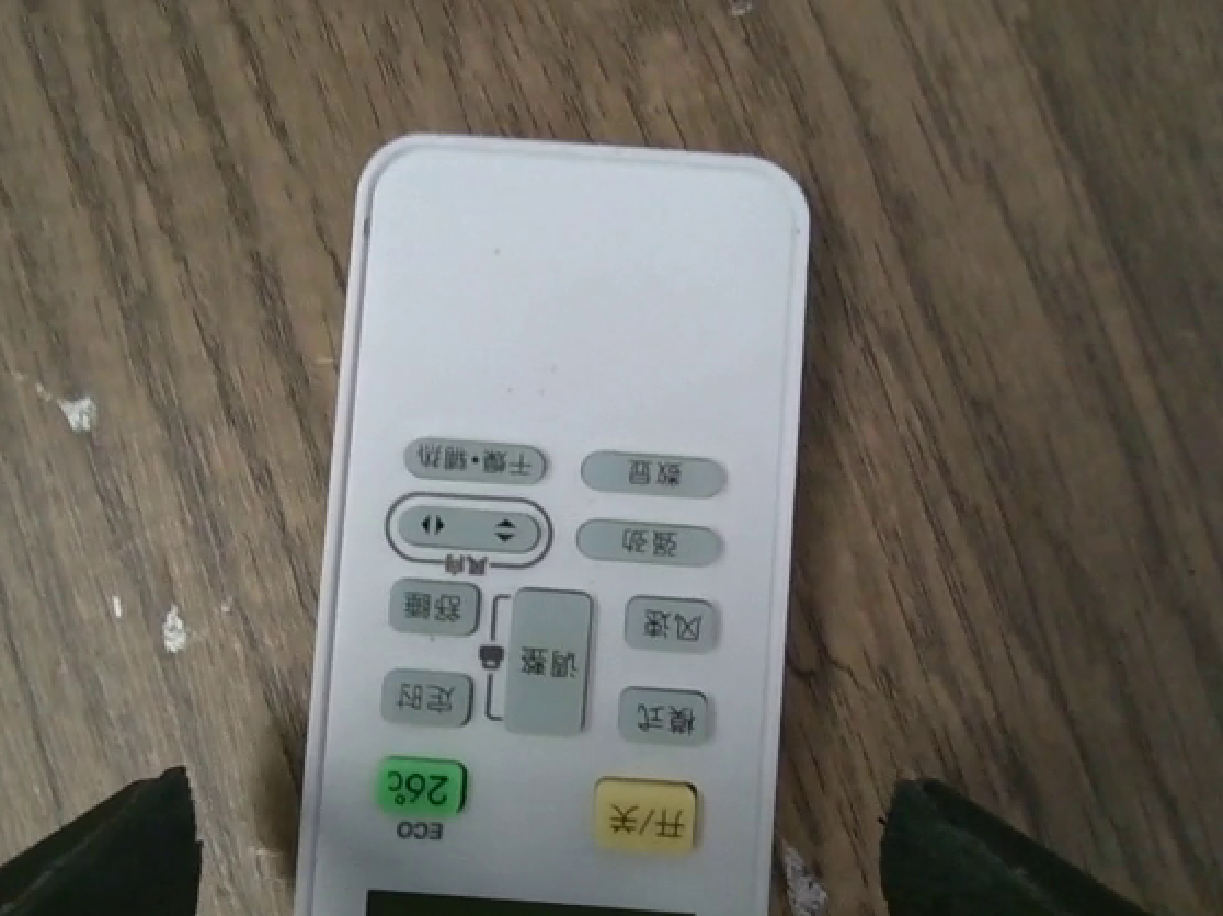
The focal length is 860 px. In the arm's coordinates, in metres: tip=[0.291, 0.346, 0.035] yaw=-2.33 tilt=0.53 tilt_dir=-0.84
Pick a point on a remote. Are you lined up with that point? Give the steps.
Remote: pixel (542, 759)
Spot straight below the gripper: (571, 820)
Offset right in the image ≈ -0.003 m
Offset up in the image ≈ 0.008 m
Image right, in the arm's axes = (cos(yaw), sin(yaw)) = (cos(-2.33), sin(-2.33)) = (-0.688, -0.725)
Image up, in the arm's axes = (-sin(yaw), cos(yaw)) = (0.725, -0.688)
Move = offset right × image right + offset up × image up = -0.003 × (-0.688, -0.725) + 0.008 × (0.725, -0.688) = (0.008, -0.003) m
Goal = tip + move = (0.291, 0.346) + (0.008, -0.003) = (0.299, 0.343) m
Length of the move = √(0.008² + (-0.003)²) = 0.009 m
Lined up (within 0.02 m)? 0.009 < 0.02, so yes
